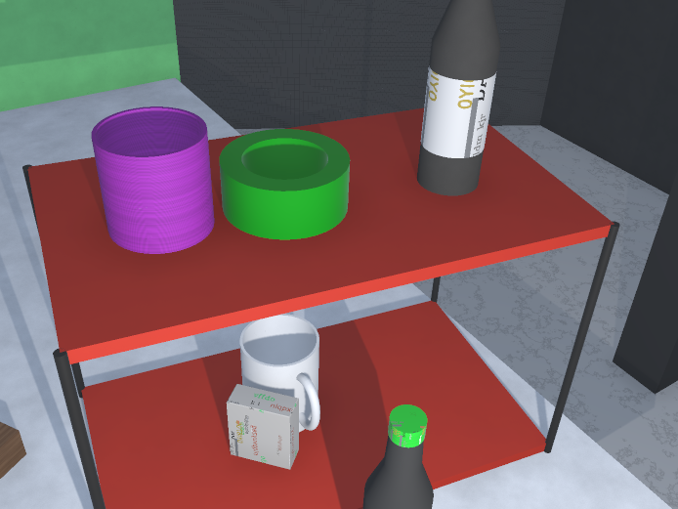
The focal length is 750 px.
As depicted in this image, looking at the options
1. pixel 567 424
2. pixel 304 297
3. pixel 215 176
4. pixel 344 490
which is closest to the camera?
pixel 304 297

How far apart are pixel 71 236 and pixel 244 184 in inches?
6.06

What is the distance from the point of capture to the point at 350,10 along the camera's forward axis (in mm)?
2707

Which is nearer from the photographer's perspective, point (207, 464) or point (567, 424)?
point (207, 464)

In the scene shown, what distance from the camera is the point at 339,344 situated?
38.52 inches

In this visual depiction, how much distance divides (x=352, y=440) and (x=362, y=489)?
69 millimetres

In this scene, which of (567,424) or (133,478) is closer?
(133,478)

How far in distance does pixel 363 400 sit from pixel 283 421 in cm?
15.6

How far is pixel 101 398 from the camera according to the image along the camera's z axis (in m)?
0.89

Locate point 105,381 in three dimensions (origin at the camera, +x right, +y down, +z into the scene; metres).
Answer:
(-0.290, 0.157, 0.929)

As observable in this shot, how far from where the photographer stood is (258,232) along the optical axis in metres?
0.64

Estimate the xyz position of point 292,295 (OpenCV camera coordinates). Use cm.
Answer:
(-3.6, 3.2, 58.0)

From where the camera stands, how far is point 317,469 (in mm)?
814

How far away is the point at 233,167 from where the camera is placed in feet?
2.11

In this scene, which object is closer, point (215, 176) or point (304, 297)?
point (304, 297)

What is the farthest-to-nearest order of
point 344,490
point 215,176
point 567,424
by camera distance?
point 567,424
point 344,490
point 215,176

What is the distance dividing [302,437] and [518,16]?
232.8cm

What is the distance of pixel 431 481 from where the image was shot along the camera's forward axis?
805mm

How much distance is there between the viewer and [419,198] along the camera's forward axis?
2.310ft

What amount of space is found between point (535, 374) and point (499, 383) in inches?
39.38

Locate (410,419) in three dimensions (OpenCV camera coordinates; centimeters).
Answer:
(5.7, 13.0, 58.8)

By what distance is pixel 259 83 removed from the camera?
2.83 metres

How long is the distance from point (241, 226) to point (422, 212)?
16.5 centimetres
